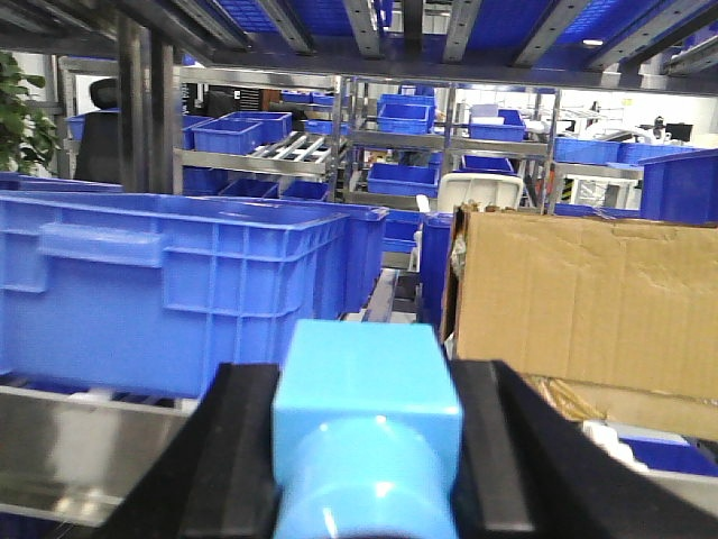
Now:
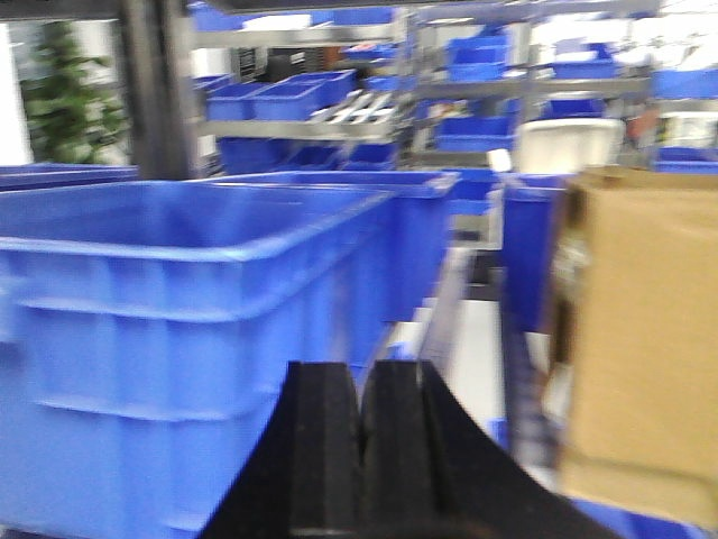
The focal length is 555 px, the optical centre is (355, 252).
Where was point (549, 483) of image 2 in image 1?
hidden
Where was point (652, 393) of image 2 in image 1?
[499, 325]
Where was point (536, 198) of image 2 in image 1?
[443, 225]
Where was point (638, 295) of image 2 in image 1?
[492, 269]
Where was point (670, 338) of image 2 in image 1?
[508, 293]
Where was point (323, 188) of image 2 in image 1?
[294, 208]
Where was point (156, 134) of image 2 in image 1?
[140, 158]
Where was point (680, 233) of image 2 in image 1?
[514, 235]
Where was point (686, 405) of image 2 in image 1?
[516, 331]
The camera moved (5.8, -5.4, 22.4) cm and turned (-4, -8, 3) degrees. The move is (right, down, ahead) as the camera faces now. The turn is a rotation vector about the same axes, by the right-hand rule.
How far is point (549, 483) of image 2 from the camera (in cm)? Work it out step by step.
Same point in image 1: hidden, so can't triangulate
Depth by eye: about 38.7 cm
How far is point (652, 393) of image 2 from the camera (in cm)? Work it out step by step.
Same point in image 1: (499, 325)
Lens distortion: small
Corrected for the turn = (499, 325) rotated by (4, 8, -3) degrees = (587, 278)
Shift in y = 278 - 393 = -115 px
Pixels from centre = 278 - 252 = 26 px
Depth = (focal length * move down - pixels from centre * move ahead) / shift = (555 * (-5.4) - 26 * 22.4) / (-115) = (-2997 - 582.4) / (-115) = -3579.4 / (-115) = 31.1 cm
